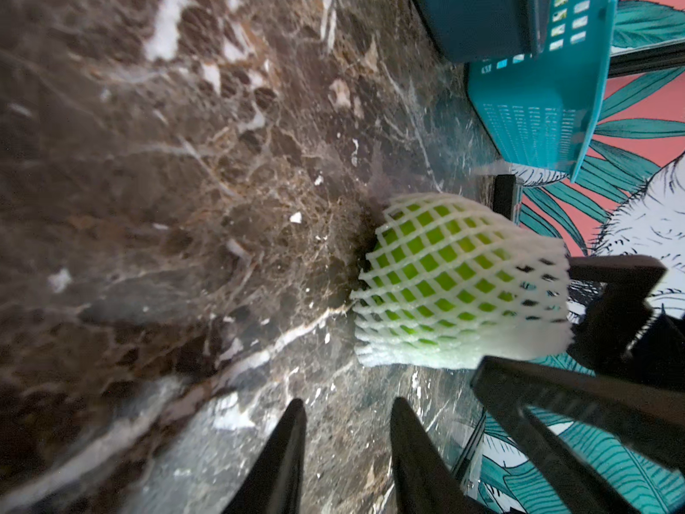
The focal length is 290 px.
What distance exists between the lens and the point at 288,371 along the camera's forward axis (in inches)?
4.86

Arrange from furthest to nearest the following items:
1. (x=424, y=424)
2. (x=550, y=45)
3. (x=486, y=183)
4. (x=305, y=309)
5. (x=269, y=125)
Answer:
(x=486, y=183)
(x=424, y=424)
(x=550, y=45)
(x=305, y=309)
(x=269, y=125)

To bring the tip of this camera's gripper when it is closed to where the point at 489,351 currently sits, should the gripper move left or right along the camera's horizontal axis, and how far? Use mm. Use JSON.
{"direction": "right", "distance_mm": 65}

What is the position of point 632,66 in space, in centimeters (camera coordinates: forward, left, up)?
(56.4, -58.7, 36.1)

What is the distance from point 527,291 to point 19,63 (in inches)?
6.42

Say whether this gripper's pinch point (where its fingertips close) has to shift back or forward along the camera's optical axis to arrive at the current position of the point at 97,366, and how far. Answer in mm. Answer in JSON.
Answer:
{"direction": "back", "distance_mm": 27}

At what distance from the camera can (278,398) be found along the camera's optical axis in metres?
0.120

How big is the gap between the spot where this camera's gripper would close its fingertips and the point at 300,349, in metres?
0.038

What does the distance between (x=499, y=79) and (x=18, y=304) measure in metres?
0.328

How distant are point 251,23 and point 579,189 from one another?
755mm

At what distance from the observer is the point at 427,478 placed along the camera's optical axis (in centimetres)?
6.4

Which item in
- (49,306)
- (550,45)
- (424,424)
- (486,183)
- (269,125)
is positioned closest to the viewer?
(49,306)

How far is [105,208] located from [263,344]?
0.065m

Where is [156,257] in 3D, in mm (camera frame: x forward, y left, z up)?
(77, 49, 0)

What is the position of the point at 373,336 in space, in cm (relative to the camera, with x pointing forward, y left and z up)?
(15.3, -1.6, -3.9)

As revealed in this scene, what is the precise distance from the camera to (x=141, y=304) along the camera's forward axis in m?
0.075

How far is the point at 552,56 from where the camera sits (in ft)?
0.724

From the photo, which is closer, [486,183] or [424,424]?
[424,424]

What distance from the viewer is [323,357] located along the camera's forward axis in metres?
0.142

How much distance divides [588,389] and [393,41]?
0.579ft

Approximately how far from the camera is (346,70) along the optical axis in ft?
0.430

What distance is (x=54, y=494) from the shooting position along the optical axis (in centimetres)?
6.6

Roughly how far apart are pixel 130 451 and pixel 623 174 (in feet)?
2.710

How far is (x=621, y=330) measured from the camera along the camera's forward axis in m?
0.159

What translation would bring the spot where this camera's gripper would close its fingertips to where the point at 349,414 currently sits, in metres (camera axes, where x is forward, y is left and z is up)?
(0.072, -0.003, -0.037)

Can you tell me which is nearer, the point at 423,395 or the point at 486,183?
the point at 423,395

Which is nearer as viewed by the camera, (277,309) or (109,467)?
(109,467)
